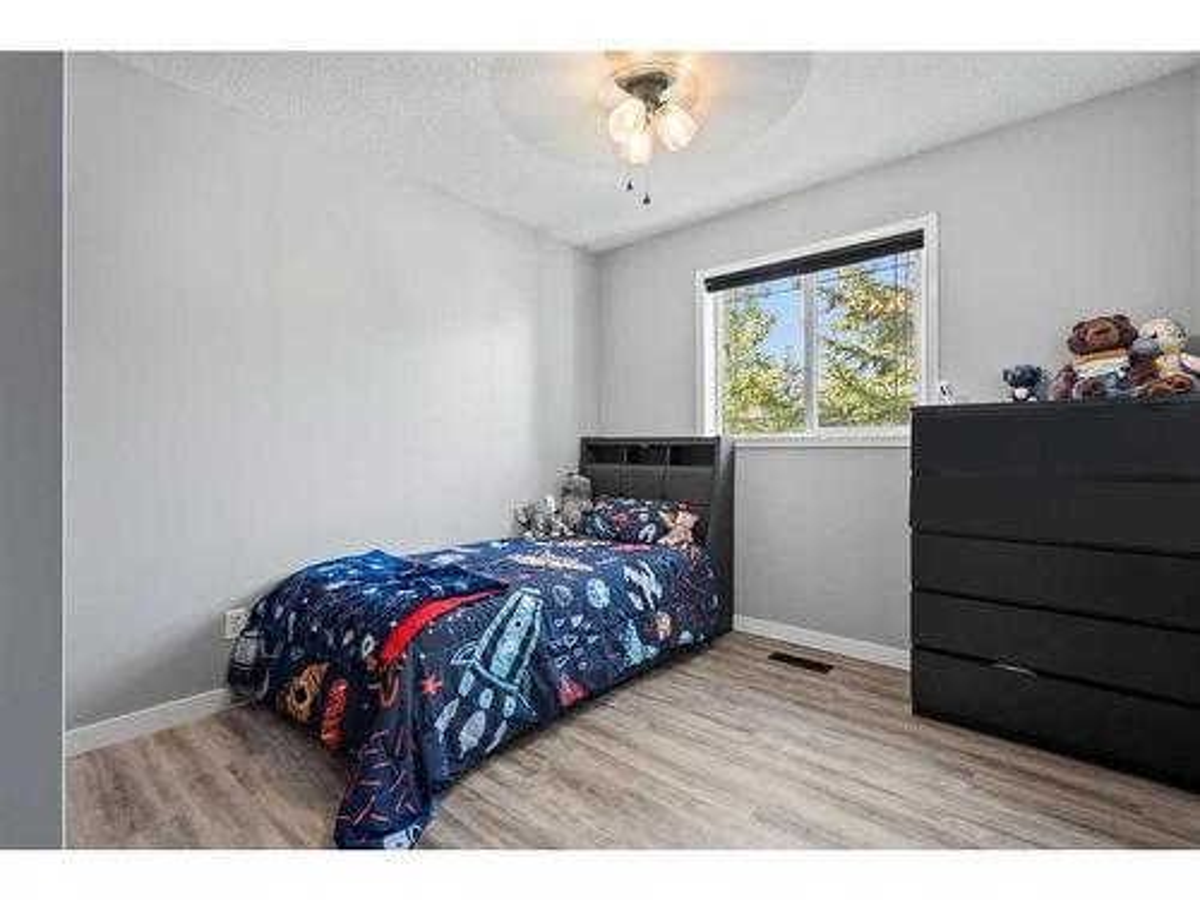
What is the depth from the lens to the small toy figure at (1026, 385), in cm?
228.6
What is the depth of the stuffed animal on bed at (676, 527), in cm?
316.0
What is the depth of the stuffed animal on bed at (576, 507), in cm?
362.9
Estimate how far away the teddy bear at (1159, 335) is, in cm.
199.9
